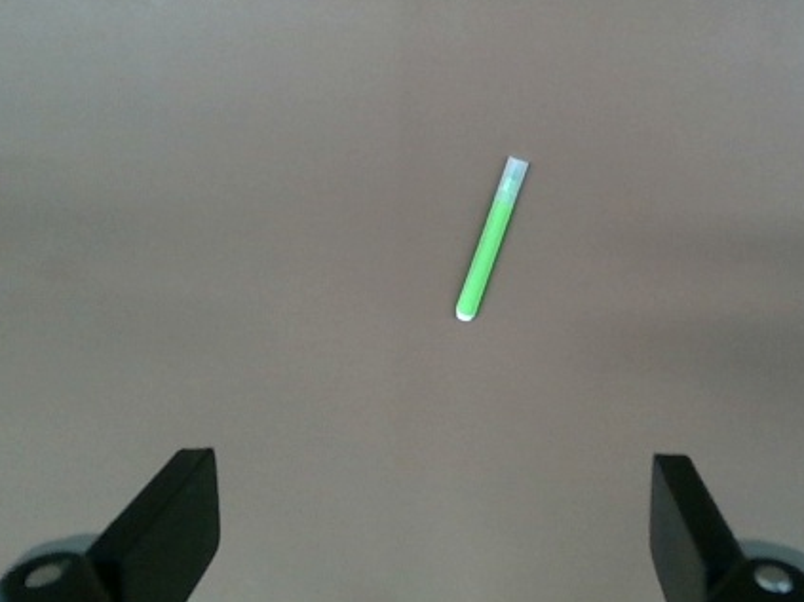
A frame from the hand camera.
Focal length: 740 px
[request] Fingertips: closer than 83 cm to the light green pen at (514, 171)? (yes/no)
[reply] yes
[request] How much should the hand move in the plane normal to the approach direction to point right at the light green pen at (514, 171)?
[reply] right by 3.2 cm, then up by 3.7 cm
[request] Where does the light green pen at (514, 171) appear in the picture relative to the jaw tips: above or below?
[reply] above
